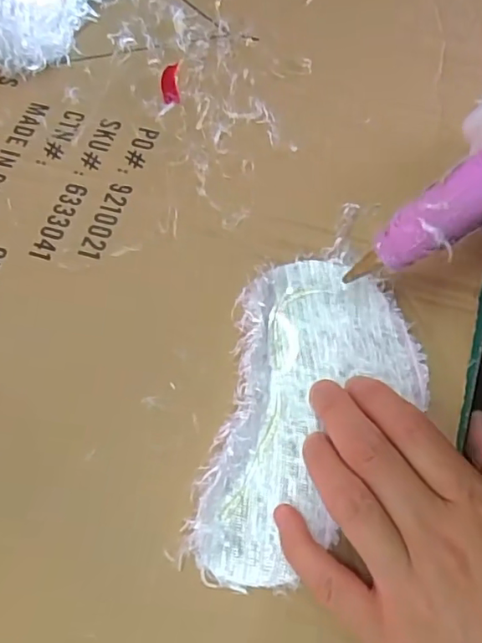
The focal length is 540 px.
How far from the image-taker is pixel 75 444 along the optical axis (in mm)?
262

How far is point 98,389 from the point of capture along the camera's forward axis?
26.8 centimetres

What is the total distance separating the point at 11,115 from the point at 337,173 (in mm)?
201

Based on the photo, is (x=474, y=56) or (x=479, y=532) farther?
(x=474, y=56)

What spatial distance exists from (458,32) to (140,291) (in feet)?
0.843

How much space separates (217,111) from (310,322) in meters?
0.144

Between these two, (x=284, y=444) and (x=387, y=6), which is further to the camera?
(x=387, y=6)

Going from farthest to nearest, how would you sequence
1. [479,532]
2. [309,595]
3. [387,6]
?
[387,6], [309,595], [479,532]

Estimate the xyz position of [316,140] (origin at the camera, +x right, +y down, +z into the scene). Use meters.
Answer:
(0.044, -0.105, 0.302)

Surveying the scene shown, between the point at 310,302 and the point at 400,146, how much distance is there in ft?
0.357

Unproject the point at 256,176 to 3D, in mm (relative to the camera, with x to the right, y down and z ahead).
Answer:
(9, -82, 300)

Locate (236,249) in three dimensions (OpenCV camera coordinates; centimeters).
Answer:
(-0.2, -3.8, 28.6)

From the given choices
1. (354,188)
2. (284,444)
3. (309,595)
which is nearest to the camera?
(309,595)

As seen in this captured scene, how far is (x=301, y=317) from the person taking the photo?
10.61 inches

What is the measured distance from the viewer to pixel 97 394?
0.268 m

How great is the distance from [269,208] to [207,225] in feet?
0.115

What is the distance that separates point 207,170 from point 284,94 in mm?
71

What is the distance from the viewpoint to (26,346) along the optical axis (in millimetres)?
282

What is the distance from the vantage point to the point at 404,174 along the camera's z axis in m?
0.289

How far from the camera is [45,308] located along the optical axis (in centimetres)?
28.7

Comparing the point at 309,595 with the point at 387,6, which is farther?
the point at 387,6

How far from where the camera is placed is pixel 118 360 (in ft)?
0.894

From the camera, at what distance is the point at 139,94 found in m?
0.326
